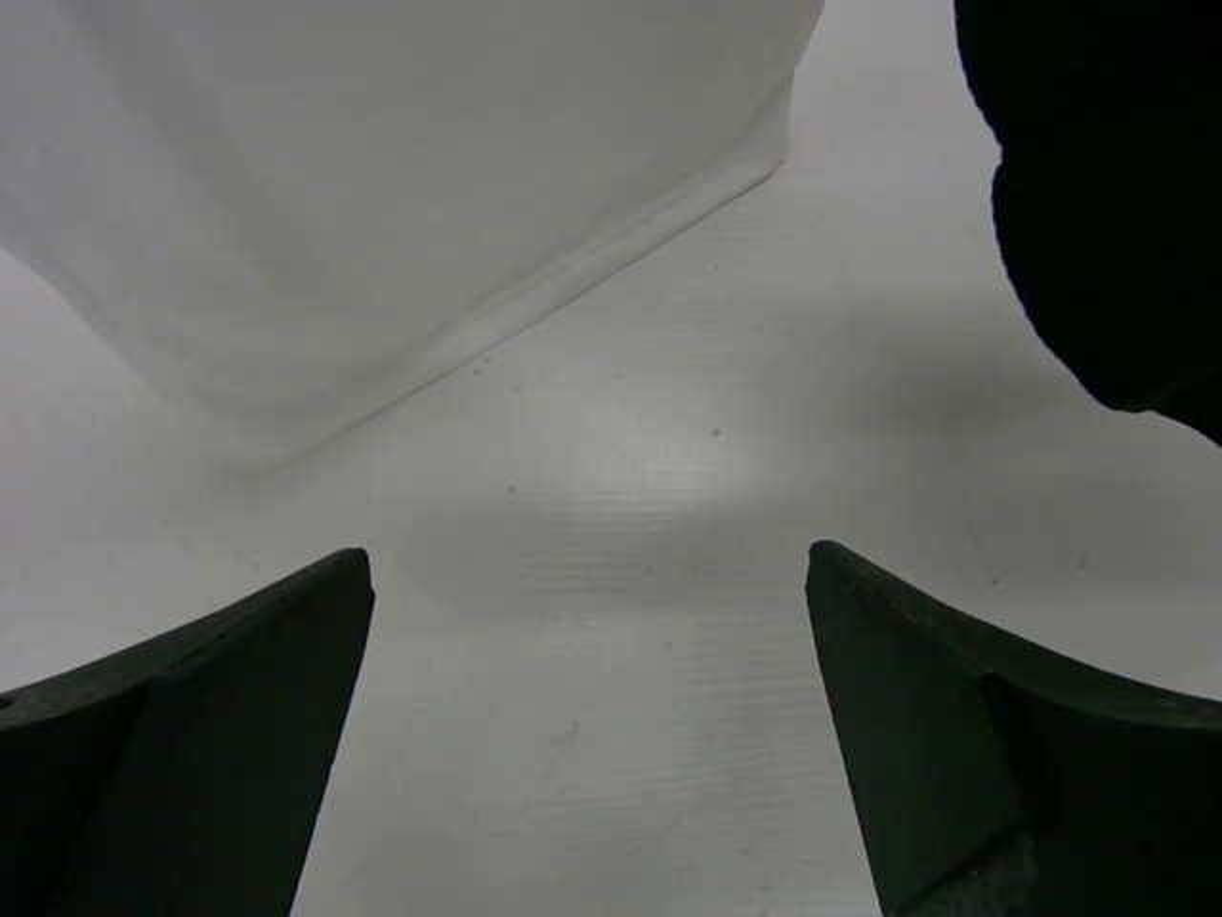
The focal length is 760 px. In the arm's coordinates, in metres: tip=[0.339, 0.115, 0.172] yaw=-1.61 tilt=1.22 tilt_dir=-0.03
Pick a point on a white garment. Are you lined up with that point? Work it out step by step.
White garment: pixel (298, 205)
Spot straight below the gripper: (608, 646)
Offset right in the picture ≈ -0.070 m
Offset up in the picture ≈ 0.087 m
Picture right, in the arm's axes = (cos(yaw), sin(yaw)) = (cos(-1.61), sin(-1.61)) = (-0.039, -0.999)
Picture up, in the arm's axes = (-sin(yaw), cos(yaw)) = (0.999, -0.039)
Move = offset right × picture right + offset up × picture up = -0.070 × (-0.039, -0.999) + 0.087 × (0.999, -0.039) = (0.090, 0.067) m
Goal = tip + move = (0.339, 0.115) + (0.090, 0.067) = (0.429, 0.182) m
Length of the move = √(0.090² + 0.067²) = 0.112 m
Lined up (within 0.02 m)? 0.112 ≥ 0.02, so no
